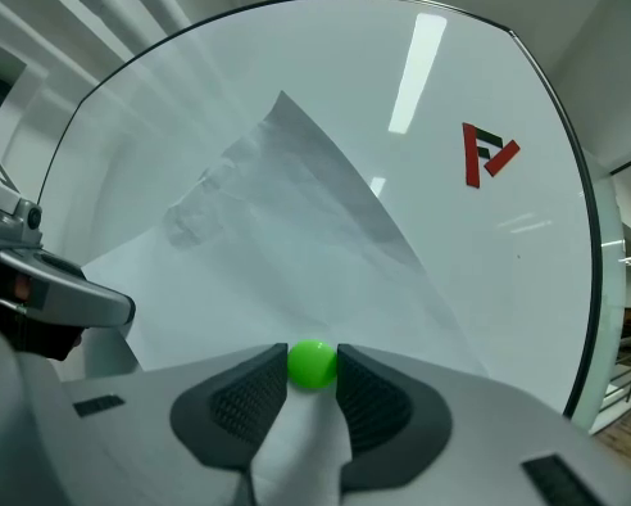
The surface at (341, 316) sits 10.8 cm from the camera.
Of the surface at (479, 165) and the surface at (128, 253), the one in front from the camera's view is the surface at (479, 165).
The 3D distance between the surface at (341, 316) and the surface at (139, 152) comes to 26.3 cm.
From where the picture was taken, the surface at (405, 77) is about 12.2 cm away.
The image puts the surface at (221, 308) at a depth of 11.8 cm.
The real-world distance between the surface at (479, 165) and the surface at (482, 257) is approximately 6.6 cm.
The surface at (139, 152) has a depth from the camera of 15.5 cm.
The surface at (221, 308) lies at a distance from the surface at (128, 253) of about 11.9 cm.
